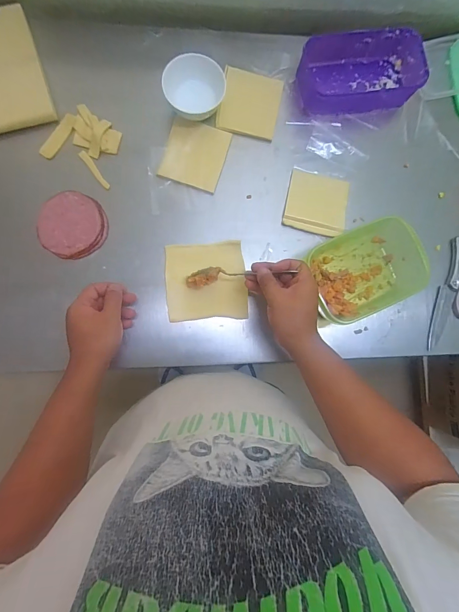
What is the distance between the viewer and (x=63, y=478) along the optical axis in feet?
1.207

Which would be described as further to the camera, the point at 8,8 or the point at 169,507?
the point at 8,8

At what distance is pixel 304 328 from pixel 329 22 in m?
0.568

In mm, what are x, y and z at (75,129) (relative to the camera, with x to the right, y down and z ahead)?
(-257, -294, 519)

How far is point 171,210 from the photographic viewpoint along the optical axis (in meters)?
0.514

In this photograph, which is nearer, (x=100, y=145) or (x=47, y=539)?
(x=47, y=539)

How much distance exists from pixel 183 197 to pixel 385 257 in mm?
367

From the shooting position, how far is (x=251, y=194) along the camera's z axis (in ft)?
1.767

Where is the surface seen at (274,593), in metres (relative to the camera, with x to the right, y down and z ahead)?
(0.025, 0.161, 0.174)

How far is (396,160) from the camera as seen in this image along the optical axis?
577 mm

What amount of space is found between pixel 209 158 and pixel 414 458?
522 millimetres

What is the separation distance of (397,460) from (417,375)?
119.1cm

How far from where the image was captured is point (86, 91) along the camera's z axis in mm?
529

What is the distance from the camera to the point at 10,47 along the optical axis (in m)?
0.512

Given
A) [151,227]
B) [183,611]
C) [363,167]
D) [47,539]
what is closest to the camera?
[183,611]

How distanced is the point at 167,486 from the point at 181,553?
5.6 cm

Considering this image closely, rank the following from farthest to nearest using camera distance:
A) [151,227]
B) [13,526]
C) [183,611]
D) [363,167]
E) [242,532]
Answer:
[363,167]
[151,227]
[13,526]
[242,532]
[183,611]

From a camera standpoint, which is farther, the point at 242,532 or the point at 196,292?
the point at 196,292

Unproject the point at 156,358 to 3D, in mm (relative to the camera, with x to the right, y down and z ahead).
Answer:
(-116, 83, 495)

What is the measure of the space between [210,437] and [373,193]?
0.532 m

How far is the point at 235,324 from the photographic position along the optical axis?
0.519m

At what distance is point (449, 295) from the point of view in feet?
1.817

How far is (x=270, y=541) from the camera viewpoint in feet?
0.670
